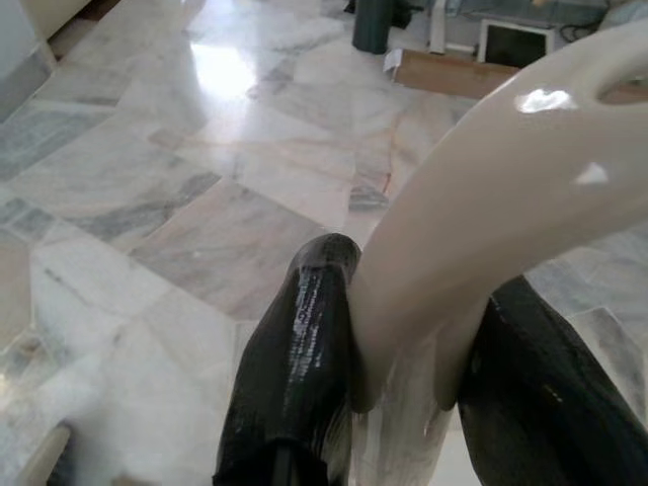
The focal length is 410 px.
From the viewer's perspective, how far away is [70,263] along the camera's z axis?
2.896ft

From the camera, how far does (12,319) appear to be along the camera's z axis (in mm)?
808

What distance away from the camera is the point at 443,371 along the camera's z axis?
67 mm

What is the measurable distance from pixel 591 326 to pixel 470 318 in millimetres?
991

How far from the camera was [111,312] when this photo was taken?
0.827 metres

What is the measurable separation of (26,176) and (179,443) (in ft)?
2.553

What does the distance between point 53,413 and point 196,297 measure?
310mm

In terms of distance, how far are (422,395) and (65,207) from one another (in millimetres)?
1104

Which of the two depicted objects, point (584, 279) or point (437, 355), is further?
point (584, 279)

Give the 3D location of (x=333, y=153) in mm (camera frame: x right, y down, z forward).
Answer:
(23, -232, 1136)

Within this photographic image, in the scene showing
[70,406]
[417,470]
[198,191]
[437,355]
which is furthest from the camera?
[198,191]

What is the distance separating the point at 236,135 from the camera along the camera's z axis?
1.155 m

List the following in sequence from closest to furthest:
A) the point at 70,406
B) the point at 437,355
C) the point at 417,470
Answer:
the point at 437,355, the point at 417,470, the point at 70,406

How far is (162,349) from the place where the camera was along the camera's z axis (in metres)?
0.789

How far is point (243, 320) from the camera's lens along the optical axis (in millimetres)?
831

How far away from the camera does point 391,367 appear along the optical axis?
0.065 metres

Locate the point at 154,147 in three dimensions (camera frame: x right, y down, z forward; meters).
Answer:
(-0.464, -0.243, 1.107)

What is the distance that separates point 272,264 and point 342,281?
850mm

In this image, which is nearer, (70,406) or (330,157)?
(70,406)

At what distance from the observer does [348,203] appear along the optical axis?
40.50 inches

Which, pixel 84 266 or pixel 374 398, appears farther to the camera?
pixel 84 266

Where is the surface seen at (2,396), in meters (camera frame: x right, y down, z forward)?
(-0.569, 0.281, 0.720)

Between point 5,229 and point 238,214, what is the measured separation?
0.521 meters
